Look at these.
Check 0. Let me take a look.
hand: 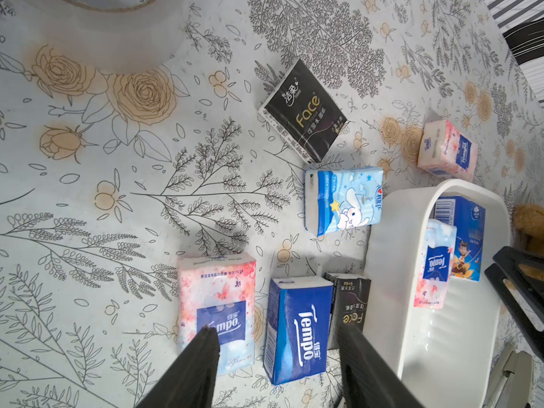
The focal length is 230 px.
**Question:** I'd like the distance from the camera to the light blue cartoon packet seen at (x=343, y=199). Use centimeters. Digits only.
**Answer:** 19.5

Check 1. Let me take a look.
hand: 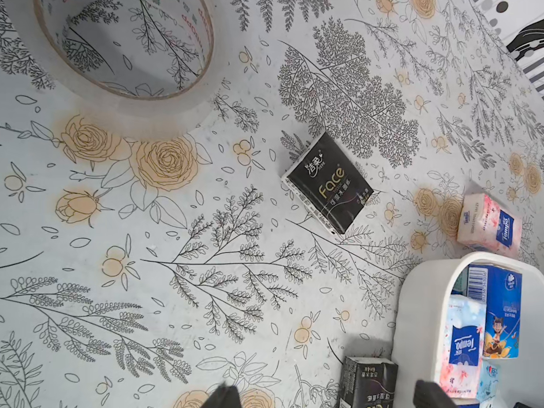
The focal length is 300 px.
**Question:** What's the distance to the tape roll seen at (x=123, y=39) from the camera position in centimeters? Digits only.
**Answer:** 21.4

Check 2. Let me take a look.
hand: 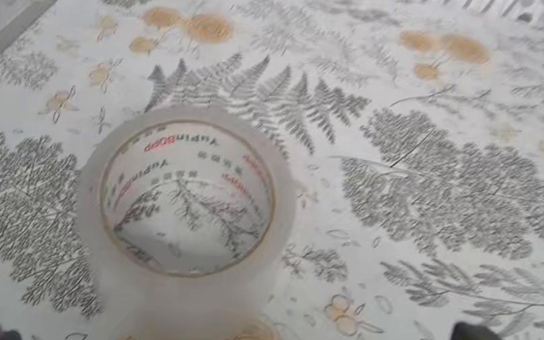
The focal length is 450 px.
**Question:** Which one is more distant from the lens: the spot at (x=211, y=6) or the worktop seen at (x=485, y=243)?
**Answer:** spot at (x=211, y=6)

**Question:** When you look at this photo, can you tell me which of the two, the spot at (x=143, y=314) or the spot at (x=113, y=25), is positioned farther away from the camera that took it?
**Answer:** spot at (x=113, y=25)

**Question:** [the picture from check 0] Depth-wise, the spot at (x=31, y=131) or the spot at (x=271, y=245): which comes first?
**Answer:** spot at (x=31, y=131)

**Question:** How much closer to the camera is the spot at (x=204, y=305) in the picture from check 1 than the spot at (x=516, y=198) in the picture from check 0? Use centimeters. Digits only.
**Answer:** 18.8

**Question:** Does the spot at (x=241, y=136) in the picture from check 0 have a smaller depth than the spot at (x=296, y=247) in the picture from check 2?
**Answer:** Yes.

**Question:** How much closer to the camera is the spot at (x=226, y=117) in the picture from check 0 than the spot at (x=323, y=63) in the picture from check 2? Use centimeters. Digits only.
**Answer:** 17.8

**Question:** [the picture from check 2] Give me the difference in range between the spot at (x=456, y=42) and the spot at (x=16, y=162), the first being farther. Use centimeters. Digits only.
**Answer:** 15.0

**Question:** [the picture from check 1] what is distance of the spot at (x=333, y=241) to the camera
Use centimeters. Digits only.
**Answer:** 25.0

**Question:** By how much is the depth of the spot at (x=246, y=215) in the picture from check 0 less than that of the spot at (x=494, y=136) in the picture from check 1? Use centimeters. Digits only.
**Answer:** 14.5

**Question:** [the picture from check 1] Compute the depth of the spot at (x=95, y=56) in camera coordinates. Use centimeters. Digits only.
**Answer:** 20.8

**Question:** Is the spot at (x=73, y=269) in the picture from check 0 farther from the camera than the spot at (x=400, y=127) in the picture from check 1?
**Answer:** No.

